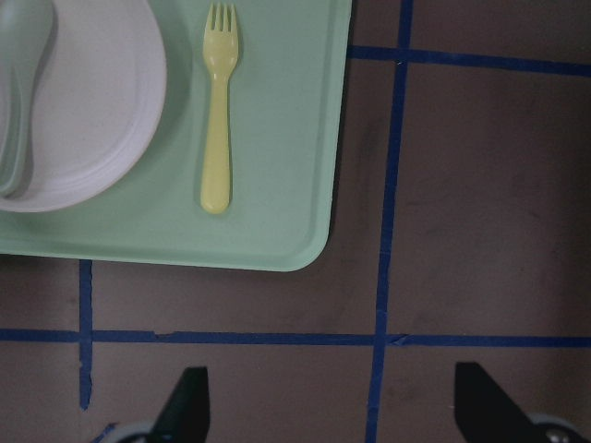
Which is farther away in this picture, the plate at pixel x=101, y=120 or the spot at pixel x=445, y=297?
spot at pixel x=445, y=297

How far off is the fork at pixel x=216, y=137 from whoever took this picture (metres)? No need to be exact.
0.33

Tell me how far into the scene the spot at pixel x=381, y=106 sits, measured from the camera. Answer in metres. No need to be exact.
0.34

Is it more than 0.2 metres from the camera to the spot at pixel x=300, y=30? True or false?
True

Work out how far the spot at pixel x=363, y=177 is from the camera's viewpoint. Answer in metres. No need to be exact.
0.35

